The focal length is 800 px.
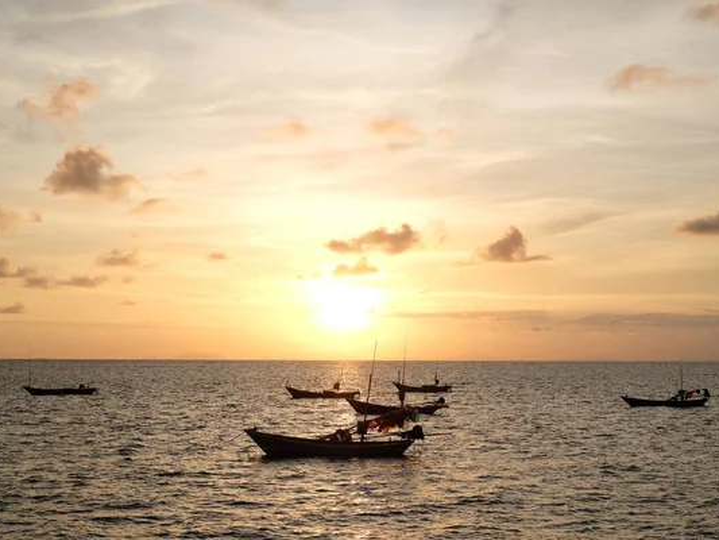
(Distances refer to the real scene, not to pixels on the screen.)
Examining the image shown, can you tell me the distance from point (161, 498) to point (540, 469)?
28519 millimetres

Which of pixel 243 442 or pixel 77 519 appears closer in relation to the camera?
pixel 77 519

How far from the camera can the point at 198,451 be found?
69.5m

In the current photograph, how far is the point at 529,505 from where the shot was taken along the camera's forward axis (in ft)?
154

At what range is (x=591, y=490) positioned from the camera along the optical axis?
51799mm

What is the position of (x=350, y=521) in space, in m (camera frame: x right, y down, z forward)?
(-0.51, 13.61, 43.18)

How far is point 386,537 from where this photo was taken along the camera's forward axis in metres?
39.5

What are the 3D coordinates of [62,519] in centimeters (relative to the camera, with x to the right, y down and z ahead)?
(-1576, 1323, 4231)

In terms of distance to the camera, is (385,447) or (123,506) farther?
(385,447)

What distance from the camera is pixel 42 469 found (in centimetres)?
5854

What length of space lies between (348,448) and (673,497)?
955 inches

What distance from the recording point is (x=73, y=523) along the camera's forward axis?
136ft

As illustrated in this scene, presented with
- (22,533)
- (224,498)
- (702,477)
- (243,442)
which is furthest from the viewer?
(243,442)

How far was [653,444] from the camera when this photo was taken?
252 feet

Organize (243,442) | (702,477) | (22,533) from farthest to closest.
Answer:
(243,442) > (702,477) > (22,533)

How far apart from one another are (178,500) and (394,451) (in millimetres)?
21475

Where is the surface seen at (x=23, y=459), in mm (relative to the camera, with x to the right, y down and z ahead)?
(-26721, 15098, 63355)

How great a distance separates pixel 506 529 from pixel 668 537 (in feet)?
26.2

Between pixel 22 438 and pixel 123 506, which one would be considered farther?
pixel 22 438

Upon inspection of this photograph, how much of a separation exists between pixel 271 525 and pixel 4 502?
16601 millimetres

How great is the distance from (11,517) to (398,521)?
2071 centimetres

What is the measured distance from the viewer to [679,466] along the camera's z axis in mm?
63095

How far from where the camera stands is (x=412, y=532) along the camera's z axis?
1598 inches
